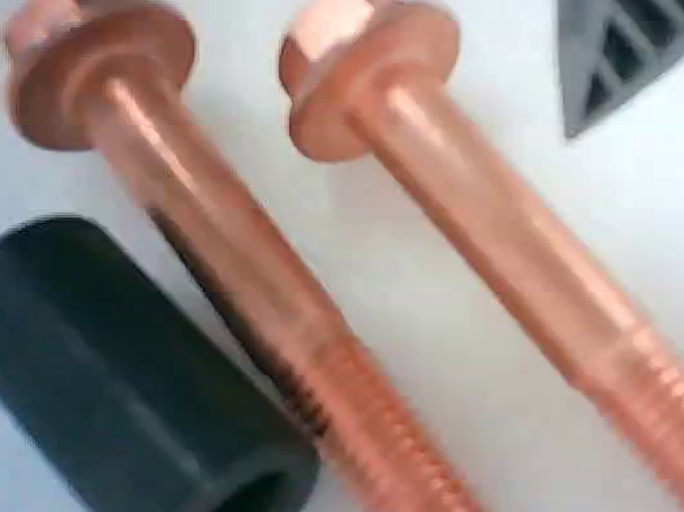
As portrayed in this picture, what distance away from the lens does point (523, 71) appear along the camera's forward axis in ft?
0.401

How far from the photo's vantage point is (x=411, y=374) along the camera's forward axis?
0.155 meters

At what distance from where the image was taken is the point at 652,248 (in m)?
0.138

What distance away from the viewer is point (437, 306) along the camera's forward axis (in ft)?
0.477

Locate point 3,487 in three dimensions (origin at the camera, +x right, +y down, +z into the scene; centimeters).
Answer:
(-9.7, 6.6, 17.2)

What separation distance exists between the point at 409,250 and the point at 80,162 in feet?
0.263

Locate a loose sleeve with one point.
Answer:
[129,394]

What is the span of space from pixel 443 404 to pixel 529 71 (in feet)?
0.283

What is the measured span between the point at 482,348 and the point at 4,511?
145 millimetres

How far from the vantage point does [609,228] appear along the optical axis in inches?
5.38

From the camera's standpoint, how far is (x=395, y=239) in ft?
0.453

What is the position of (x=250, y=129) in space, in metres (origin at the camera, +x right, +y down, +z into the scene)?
(-0.021, -0.029, 0.138)

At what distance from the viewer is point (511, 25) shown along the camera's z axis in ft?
0.390

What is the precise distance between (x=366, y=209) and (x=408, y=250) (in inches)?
0.56

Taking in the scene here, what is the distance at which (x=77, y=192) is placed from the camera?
142 millimetres
